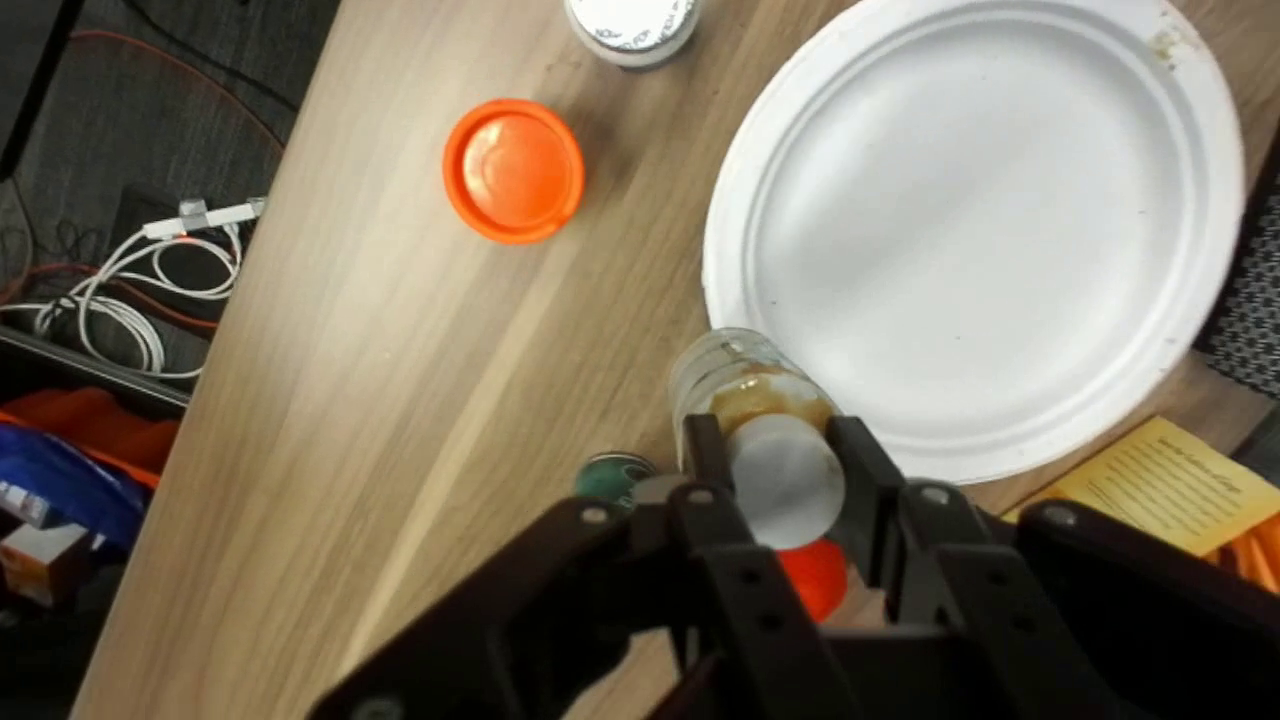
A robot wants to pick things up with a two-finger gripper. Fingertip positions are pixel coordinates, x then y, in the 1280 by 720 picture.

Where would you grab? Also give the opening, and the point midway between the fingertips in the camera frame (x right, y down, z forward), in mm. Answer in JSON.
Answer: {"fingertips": [[480, 77], [568, 251]], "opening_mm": 73, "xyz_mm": [-46, -77, 288]}

